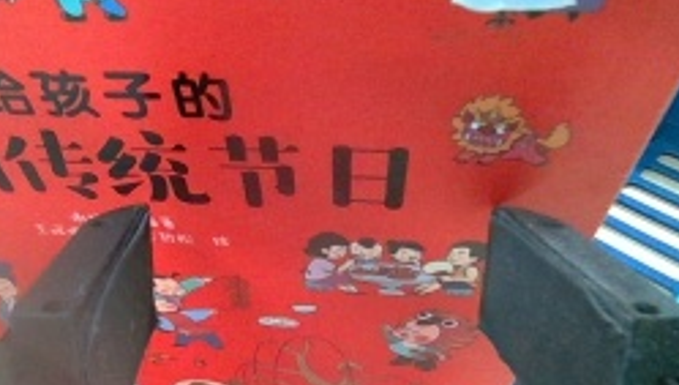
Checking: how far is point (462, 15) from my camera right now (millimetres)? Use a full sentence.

The distance between the lens and point (462, 15) is 70 millimetres.

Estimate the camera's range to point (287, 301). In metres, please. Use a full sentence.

Point (287, 301) appears at a camera distance of 0.134 metres.

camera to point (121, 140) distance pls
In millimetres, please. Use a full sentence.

Point (121, 140) has a depth from the camera of 104 millimetres.

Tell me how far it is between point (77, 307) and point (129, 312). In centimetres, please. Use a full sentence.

The actual distance between point (77, 307) and point (129, 312) is close to 1.7 centimetres.

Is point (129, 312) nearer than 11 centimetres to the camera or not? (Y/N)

Y

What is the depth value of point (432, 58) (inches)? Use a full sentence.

The depth of point (432, 58) is 3.0 inches.

